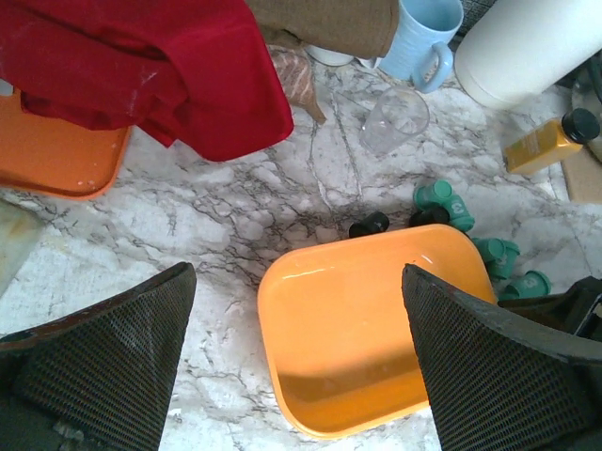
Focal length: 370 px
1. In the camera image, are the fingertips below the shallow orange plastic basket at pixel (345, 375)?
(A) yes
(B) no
(B)
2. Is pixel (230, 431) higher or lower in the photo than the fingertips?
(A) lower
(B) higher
(A)
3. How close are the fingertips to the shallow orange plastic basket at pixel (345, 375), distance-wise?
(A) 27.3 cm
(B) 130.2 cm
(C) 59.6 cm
(A)
